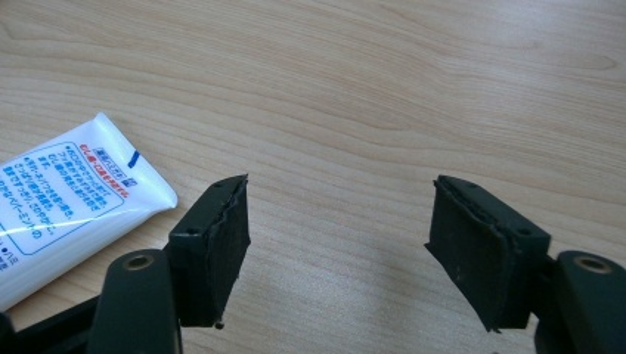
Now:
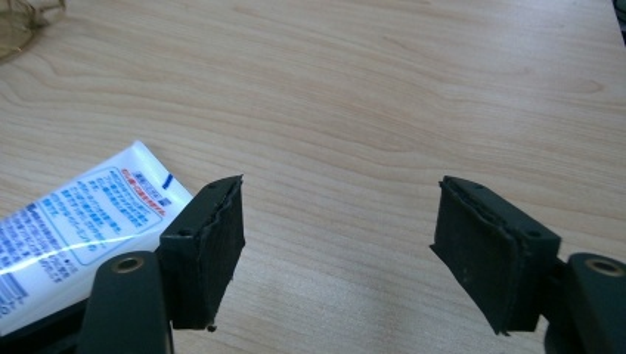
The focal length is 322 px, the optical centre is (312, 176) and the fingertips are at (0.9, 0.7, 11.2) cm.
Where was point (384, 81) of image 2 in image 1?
[380, 53]
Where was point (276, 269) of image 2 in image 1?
[255, 258]
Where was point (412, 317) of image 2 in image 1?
[406, 314]
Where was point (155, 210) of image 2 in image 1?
[117, 191]
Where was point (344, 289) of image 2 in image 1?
[331, 282]
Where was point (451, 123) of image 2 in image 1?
[452, 99]
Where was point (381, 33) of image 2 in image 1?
[378, 1]
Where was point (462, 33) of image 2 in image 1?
[467, 2]
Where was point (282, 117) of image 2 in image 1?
[267, 90]
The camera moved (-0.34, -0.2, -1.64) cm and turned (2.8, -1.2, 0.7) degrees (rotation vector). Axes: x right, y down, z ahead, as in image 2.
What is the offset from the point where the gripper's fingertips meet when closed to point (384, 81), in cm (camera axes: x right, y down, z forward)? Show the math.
In image 1: (380, 53)
Lens distortion: small
Without the rotation = (380, 53) rotated by (-2.8, 1.2, -0.7) degrees = (384, 69)
Parallax in y = 69 - 81 = -12 px
Pixels from centre = 69 - 176 = -107 px
Depth = (focal length * move down - pixels from centre * move ahead) / parallax = (322 * (-0.2) - (-107) * (-1.64)) / (-12) = (-64.4 - 175.48) / (-12) = -239.88 / (-12) = 20.0 cm
Right of the camera = (x - centre x) * depth / focal length = (384 - 312) * 20.0 / 322 = 4.5 cm
Down from the camera = (y - centre y) * depth / focal length = (81 - 176) * 20.0 / 322 = -5.9 cm
Offset = (right, down, depth) - fingertips = (4.5, -5.9, 20.0) - (0.9, 0.7, 11.2) = (3.6, -6.6, 8.8) cm
Is that point where the fingertips would close? no
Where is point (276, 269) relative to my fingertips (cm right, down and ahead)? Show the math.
In image 1: (255, 258)
Lens distortion: small
Without the rotation = (255, 258) rotated by (-2.8, 1.2, -0.7) degrees = (262, 275)
Parallax in x = 262 - 276 = -14 px
Pixels from centre = 262 - 312 = -50 px
Depth = (focal length * move right - pixels from centre * move ahead) / parallax = (322 * (-0.34) - (-50) * (-1.64)) / (-14) = (-109.48 - 82) / (-14) = -191.48 / (-14) = 13.7 cm
Right of the camera = (x - centre x) * depth / focal length = (276 - 312) * 13.7 / 322 = -1.5 cm
Down from the camera = (y - centre y) * depth / focal length = (269 - 176) * 13.7 / 322 = 4.0 cm
Offset = (right, down, depth) - fingertips = (-1.5, 4.0, 13.7) - (0.9, 0.7, 11.2) = (-2.4, 3.3, 2.5) cm
Is that point where the fingertips would close? no
